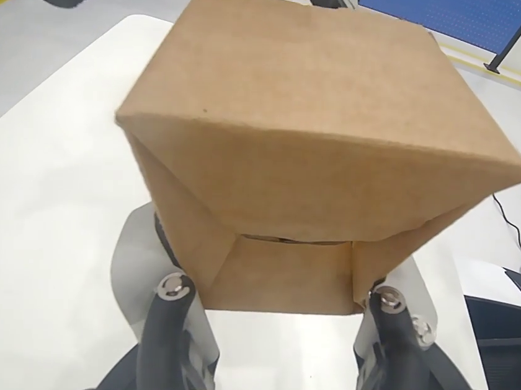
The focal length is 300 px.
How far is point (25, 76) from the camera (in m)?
1.29
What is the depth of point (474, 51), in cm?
274.7
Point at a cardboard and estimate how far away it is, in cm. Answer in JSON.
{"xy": [302, 145], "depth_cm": 5.1}
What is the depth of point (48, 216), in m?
0.28
